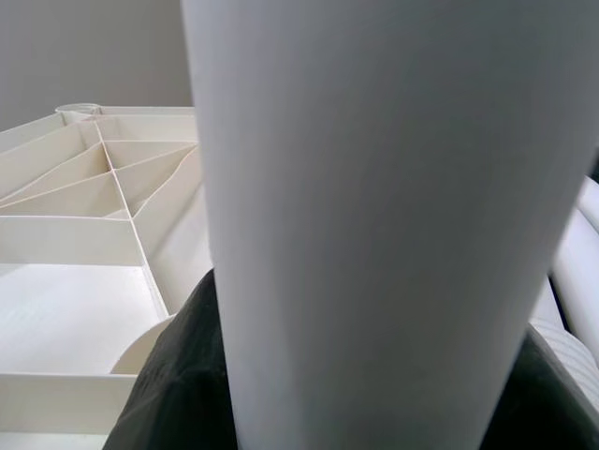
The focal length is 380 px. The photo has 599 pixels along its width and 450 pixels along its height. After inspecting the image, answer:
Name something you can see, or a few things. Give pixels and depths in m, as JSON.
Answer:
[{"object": "leg", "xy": [375, 216], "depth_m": 0.050}]

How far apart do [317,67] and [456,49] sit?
1.6cm

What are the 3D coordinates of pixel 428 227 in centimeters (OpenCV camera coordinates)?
(1.7, 0.1, 5.1)

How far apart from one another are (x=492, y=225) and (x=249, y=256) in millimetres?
35

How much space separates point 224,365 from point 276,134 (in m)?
0.038

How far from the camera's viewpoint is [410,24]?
0.139ft

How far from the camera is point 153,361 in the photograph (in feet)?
0.206

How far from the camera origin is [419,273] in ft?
0.174

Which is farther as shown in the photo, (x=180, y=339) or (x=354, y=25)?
(x=180, y=339)

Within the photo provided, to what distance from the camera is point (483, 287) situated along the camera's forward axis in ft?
0.182

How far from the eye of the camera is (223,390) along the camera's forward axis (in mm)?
60

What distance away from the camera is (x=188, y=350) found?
62mm

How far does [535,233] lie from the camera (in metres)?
0.055

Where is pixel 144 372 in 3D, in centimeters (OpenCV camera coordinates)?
(-2.5, 2.5, 6.2)

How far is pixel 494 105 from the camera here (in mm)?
46

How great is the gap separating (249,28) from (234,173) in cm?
1.9
